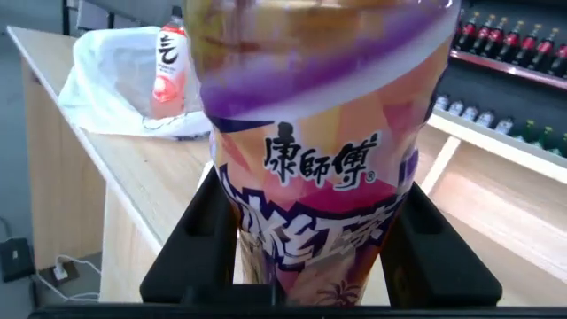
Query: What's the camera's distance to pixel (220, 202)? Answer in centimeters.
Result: 9.3 cm
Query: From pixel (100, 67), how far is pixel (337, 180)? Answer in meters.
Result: 0.609 m
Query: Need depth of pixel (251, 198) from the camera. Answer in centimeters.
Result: 7.5 cm
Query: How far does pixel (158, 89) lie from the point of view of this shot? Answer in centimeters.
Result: 54.8 cm
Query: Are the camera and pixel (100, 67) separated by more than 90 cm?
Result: nope
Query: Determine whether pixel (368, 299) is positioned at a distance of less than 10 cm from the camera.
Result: nope
